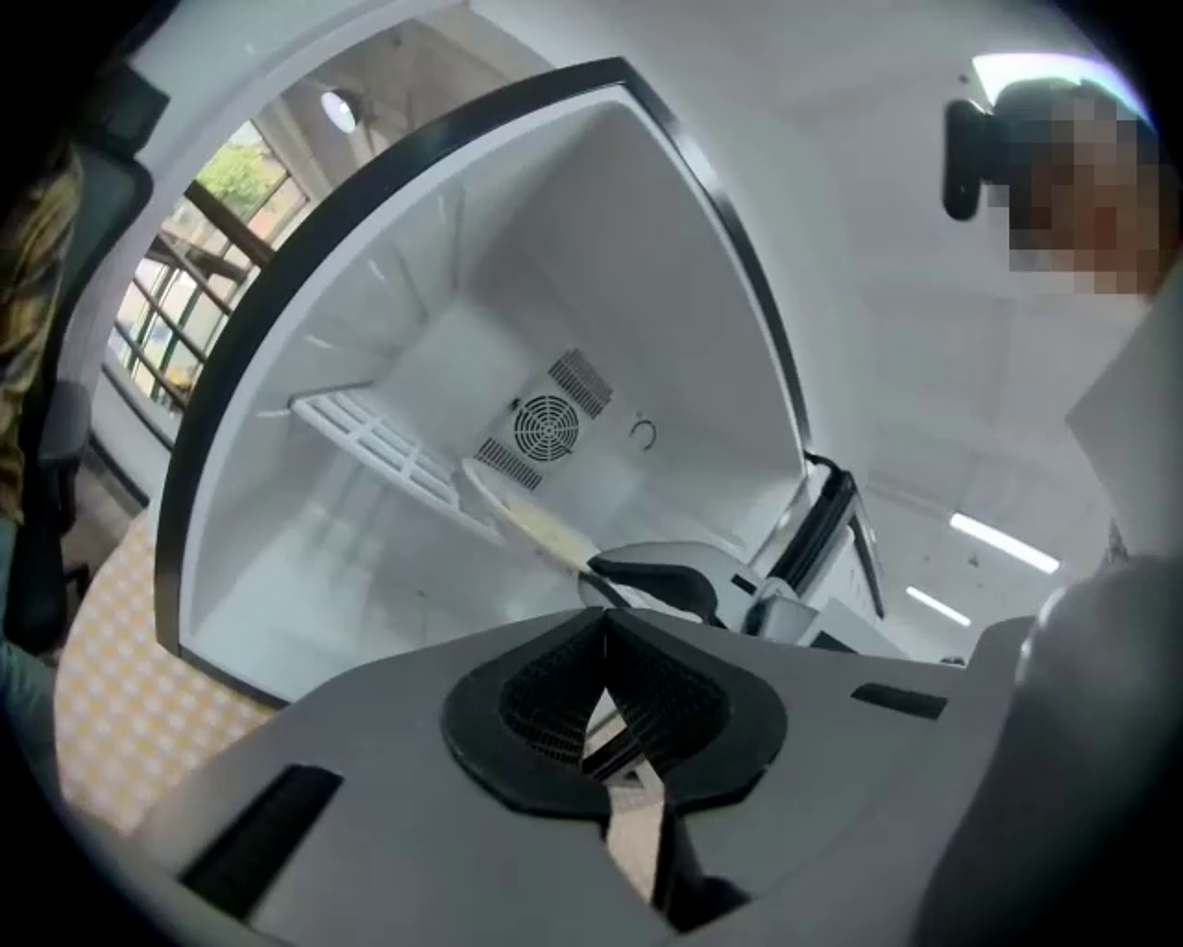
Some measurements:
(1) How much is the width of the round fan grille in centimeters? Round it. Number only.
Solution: 8
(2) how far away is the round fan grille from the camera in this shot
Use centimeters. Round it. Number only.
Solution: 33
